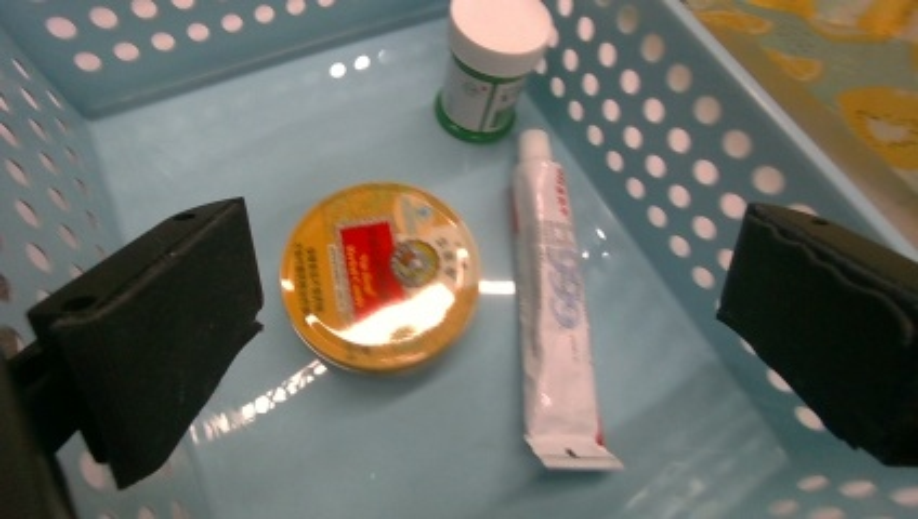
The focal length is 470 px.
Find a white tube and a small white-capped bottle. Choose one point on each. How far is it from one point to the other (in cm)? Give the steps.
White tube: pixel (555, 314), depth ≈ 17.4 cm
Small white-capped bottle: pixel (490, 65), depth ≈ 17.6 cm
Gap across the image ≈ 9.7 cm
Depth gap = 17.6 - 17.4 = 0.2 cm
Total distance = √(gap across the image² + depth gap²) = √(9.7² + 0.2²) = 9.7 cm
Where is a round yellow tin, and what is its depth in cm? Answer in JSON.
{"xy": [377, 277], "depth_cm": 16.2}
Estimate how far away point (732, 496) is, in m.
0.167
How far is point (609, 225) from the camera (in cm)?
20.9
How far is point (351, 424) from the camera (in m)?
0.164
